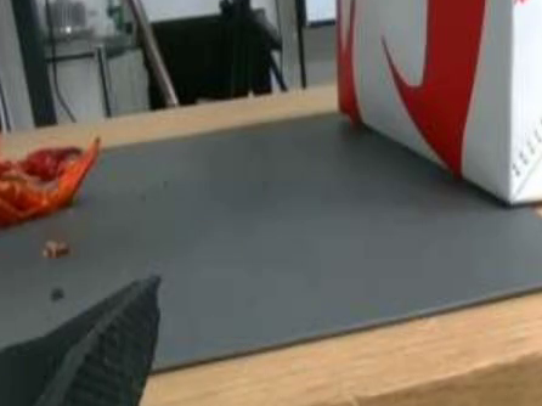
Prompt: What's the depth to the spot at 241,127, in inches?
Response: 22.2 in

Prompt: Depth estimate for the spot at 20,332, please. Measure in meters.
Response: 0.225 m

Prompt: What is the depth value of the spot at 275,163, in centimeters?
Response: 40.6 cm

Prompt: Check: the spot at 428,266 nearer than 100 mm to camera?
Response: no

